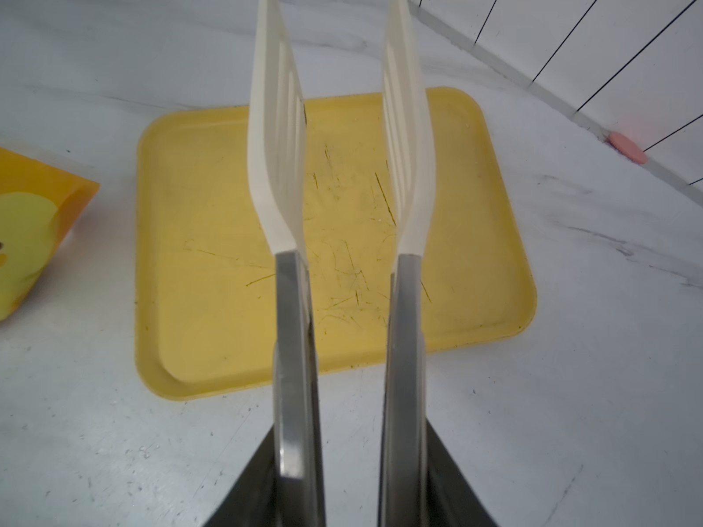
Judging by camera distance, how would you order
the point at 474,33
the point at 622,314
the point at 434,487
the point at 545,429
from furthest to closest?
the point at 474,33 → the point at 622,314 → the point at 545,429 → the point at 434,487

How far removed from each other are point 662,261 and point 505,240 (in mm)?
154

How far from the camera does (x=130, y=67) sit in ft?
0.917

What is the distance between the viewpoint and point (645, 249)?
0.277 metres

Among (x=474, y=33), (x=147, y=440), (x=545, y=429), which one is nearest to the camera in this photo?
(x=147, y=440)

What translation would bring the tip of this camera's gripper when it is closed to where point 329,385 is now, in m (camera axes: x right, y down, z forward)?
(-0.017, 0.035, 0.128)

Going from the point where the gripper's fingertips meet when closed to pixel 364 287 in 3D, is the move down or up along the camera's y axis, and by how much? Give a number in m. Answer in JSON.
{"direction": "up", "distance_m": 0.032}

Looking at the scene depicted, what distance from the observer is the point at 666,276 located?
10.70 inches

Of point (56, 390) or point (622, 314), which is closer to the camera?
point (56, 390)

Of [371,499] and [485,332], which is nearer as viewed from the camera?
[371,499]

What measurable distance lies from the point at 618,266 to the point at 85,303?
449 millimetres

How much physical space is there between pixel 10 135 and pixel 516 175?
0.453m

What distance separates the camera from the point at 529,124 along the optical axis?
0.996ft

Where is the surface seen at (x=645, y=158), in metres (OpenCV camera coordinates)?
(0.302, -0.100, 0.303)

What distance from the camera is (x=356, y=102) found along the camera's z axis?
0.285 meters

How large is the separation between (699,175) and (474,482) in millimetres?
347

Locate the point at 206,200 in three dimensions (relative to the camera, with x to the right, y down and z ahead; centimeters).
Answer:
(-12.3, -5.0, 24.9)

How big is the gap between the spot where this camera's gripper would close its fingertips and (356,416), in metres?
0.136

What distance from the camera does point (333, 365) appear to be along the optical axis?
22.4cm

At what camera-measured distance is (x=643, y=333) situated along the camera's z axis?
256mm

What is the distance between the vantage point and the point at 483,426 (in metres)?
0.225

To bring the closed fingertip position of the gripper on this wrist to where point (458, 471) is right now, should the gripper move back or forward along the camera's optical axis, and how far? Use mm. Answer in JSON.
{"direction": "back", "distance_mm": 26}

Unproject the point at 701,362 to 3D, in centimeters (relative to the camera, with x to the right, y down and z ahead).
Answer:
(30.1, 8.0, 25.3)

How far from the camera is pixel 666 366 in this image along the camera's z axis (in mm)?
250

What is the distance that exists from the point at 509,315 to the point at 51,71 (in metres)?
0.458

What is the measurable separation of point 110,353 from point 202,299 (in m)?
0.072

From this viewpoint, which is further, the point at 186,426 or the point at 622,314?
the point at 622,314
